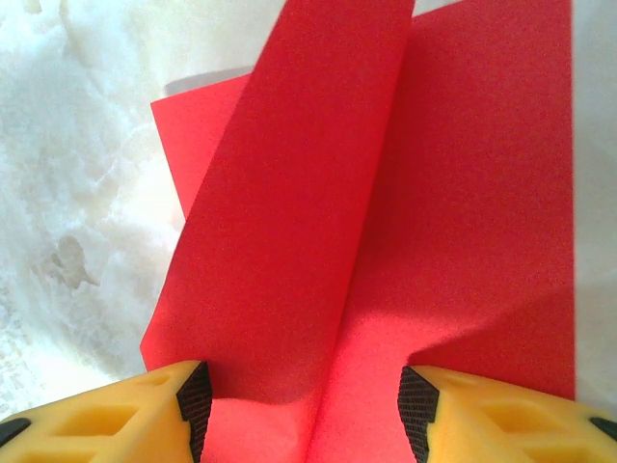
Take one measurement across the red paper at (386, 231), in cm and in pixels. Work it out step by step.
Actual size ≈ 7.9 cm
Edge pixels: (184, 231), (572, 231)
Size in pixels = 572 - 184 = 388 px
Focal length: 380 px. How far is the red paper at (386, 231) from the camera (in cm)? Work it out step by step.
Depth = focal length * actual size / size in pixels = 380 * 7.9 / 388 = 7.7 cm
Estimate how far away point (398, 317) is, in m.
0.087
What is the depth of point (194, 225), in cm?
9.0
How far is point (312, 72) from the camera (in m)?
0.072
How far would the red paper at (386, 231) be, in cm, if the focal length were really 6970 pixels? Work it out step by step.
Depth = focal length * actual size / size in pixels = 6970 * 7.9 / 388 = 141.9 cm
